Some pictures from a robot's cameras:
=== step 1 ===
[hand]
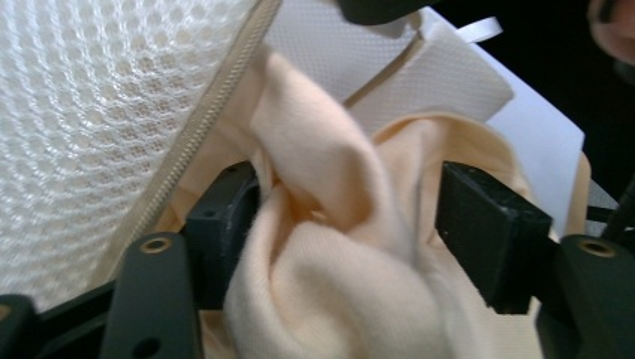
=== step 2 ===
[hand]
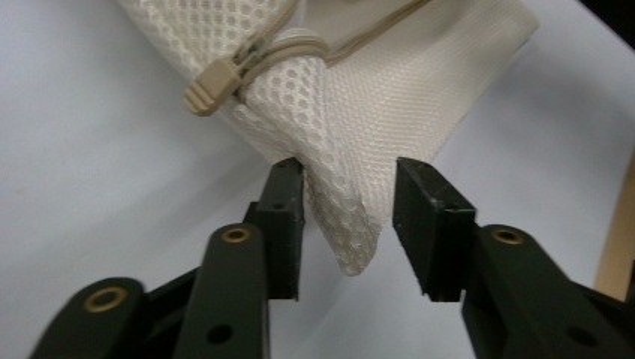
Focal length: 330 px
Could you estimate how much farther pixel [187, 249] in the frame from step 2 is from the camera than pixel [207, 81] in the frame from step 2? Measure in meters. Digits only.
0.033
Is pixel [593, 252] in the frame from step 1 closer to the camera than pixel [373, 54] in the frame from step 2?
yes
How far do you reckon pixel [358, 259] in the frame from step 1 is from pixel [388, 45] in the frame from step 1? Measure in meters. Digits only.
0.146
